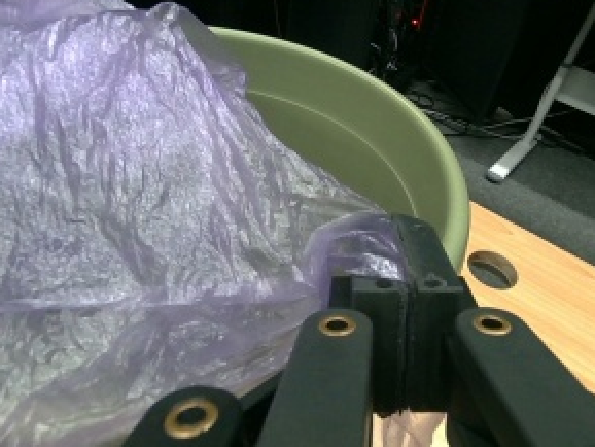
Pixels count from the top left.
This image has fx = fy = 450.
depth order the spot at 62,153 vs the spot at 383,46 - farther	the spot at 383,46
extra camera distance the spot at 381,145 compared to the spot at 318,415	17.3cm
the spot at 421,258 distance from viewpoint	8.6cm
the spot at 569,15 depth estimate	154.2cm
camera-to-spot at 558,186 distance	166.6cm
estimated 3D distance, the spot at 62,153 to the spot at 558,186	187.8cm
